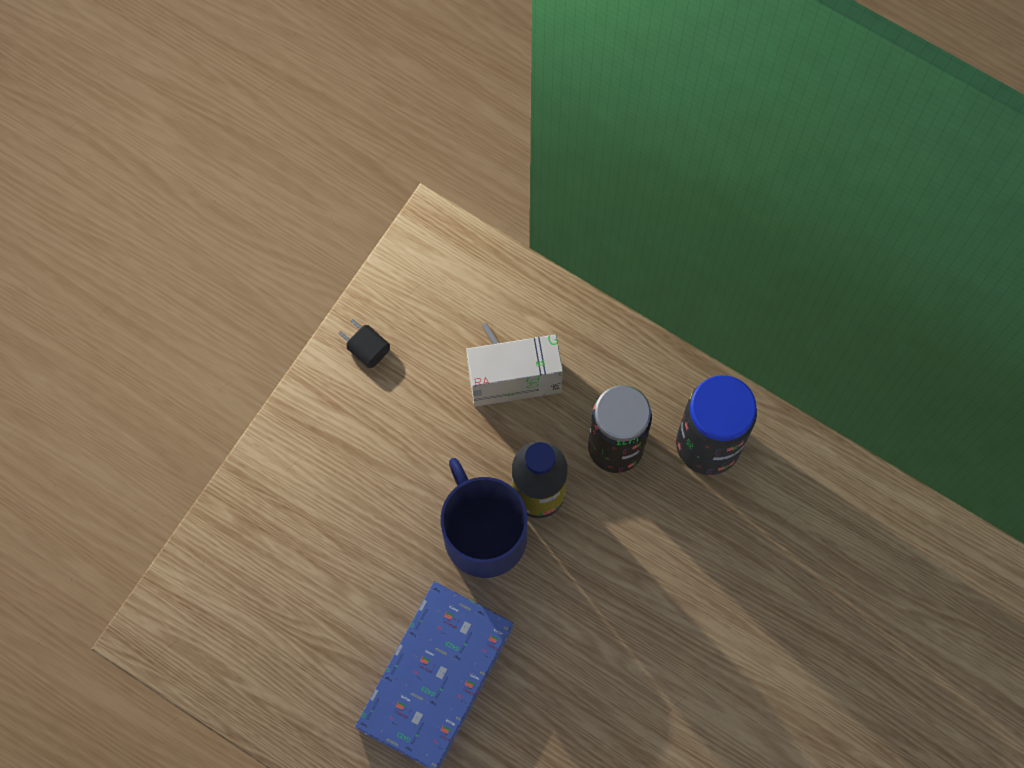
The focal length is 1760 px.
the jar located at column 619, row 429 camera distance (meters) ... 1.8
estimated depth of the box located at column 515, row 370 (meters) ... 1.9
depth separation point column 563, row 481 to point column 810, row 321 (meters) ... 0.6
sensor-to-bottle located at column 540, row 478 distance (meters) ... 1.8
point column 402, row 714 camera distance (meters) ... 1.8
